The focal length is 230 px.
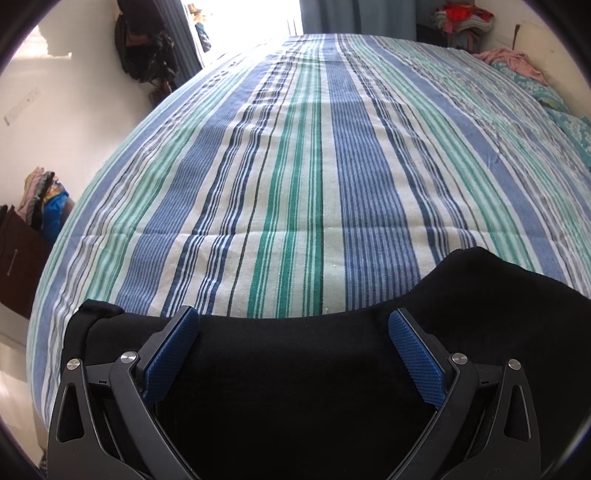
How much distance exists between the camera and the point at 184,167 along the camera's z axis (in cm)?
26.6

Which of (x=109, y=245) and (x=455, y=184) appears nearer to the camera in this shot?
(x=455, y=184)

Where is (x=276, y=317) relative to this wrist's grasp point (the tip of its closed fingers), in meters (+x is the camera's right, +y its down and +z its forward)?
(-0.010, 0.012, 0.011)

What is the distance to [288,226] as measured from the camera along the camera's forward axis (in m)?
0.19

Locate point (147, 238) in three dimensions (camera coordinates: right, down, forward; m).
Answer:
(-0.152, -0.006, 0.206)

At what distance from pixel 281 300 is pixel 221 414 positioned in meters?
0.08

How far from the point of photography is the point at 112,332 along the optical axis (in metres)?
0.10

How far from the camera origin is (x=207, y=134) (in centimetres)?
30.2

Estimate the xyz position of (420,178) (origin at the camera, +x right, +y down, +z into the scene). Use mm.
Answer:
(126, -65, 193)

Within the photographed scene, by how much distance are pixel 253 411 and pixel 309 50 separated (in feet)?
3.06

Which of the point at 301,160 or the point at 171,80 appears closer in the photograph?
the point at 301,160

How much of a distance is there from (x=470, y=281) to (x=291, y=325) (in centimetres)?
10.9

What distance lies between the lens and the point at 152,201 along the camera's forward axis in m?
0.24

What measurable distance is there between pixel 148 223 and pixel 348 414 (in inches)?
10.00

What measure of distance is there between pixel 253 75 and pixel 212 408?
0.64 meters

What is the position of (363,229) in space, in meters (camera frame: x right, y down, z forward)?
(0.054, -0.012, 0.169)

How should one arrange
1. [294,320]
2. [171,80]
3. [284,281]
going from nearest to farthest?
[294,320] < [284,281] < [171,80]

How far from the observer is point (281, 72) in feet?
1.45

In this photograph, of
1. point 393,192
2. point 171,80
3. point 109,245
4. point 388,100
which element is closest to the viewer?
point 393,192

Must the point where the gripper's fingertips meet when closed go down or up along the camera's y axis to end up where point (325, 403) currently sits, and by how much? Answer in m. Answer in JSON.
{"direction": "down", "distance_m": 0.036}

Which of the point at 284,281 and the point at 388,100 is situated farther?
the point at 388,100

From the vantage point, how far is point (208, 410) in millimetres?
81

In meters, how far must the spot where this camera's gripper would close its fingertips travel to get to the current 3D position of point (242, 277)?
0.05

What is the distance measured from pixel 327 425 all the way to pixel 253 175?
22.2 centimetres

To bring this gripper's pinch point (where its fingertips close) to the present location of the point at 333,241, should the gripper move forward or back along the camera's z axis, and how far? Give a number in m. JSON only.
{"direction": "forward", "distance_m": 0.037}

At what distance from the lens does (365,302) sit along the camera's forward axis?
0.449 feet

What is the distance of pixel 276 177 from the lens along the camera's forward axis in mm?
221
